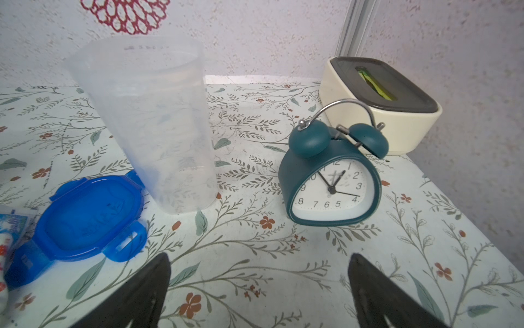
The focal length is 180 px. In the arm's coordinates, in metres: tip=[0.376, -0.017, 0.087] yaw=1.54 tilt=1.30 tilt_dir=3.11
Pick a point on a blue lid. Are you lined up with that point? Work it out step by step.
Blue lid: at (88, 223)
Where the gripper would land if lowered vertically: (258, 306)
Offset right in the picture ≈ -0.172 m
Offset up in the picture ≈ 0.058 m
Picture right, in the arm's axes = (cos(yaw), sin(yaw)) = (cos(1.54), sin(1.54)) = (0.031, 1.000)
Picture up, in the arm's axes = (-sin(yaw), cos(yaw)) = (-1.000, 0.031)
Move = offset right · picture right + offset up · picture up = -0.172 · (0.031, 1.000) + 0.058 · (-1.000, 0.031) = (-0.063, -0.170) m
Target = tip + move = (0.376, -0.017) + (-0.063, -0.170) = (0.313, -0.187) m
Length of the move = √((-0.063)² + (-0.170)²) = 0.181 m
Lined up (within 0.02 m)? 0.181 ≥ 0.02, so no
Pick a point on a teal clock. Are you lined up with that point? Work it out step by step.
Teal clock: at (328, 176)
Where the gripper would land if lowered vertically: (258, 306)
Offset right in the picture ≈ 0.059 m
Offset up in the picture ≈ 0.074 m
Picture right, in the arm's axes = (cos(yaw), sin(yaw)) = (cos(1.54), sin(1.54)) = (0.031, 1.000)
Picture up, in the arm's axes = (-sin(yaw), cos(yaw)) = (-1.000, 0.031)
Move = offset right · picture right + offset up · picture up = 0.059 · (0.031, 1.000) + 0.074 · (-1.000, 0.031) = (-0.072, 0.061) m
Target = tip + move = (0.376, -0.017) + (-0.072, 0.061) = (0.304, 0.044) m
Length of the move = √((-0.072)² + 0.061²) = 0.094 m
Lined up (within 0.02 m)? 0.094 ≥ 0.02, so no
